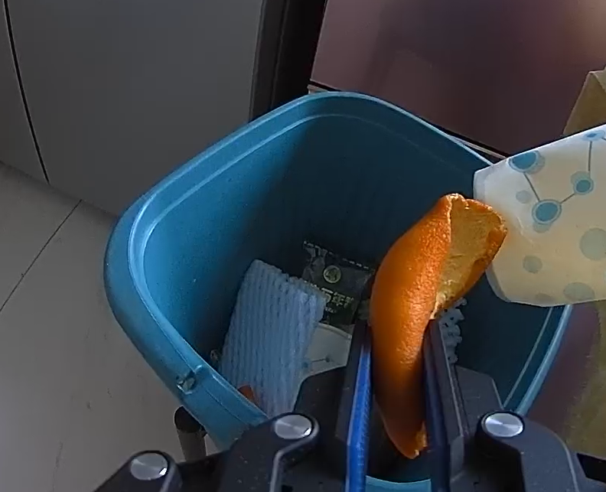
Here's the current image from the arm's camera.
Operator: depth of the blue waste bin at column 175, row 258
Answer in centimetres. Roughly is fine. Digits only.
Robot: 24
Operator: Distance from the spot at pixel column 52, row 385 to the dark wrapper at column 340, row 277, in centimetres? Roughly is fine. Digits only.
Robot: 71
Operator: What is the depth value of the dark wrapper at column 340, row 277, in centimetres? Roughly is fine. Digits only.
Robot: 35
